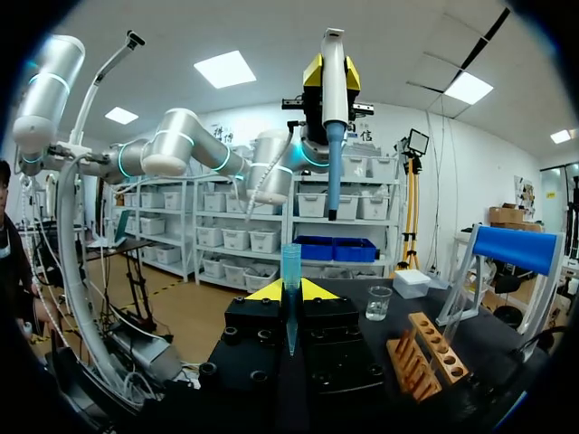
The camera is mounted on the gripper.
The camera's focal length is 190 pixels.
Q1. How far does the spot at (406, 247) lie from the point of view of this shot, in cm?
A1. 161 centimetres

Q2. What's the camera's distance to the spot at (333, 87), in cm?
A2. 15 centimetres

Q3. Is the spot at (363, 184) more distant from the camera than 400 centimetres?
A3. No

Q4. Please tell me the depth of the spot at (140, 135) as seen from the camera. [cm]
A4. 304 centimetres

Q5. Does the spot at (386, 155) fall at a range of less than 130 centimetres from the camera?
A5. No

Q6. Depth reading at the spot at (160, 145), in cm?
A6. 37 centimetres

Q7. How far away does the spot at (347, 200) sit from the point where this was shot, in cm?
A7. 175 centimetres

